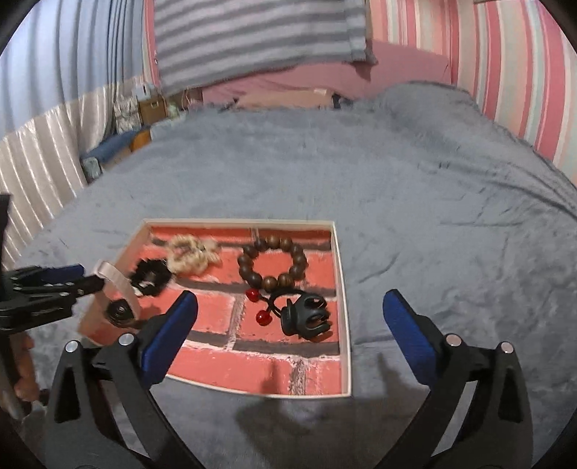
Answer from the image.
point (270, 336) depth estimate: 23 centimeters
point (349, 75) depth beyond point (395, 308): 117 centimeters
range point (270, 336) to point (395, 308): 17 centimeters
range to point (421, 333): 7 centimeters
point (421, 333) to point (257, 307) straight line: 22 centimeters
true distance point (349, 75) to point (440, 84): 66 centimeters
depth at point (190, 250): 31 centimeters
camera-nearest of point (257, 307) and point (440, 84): point (257, 307)
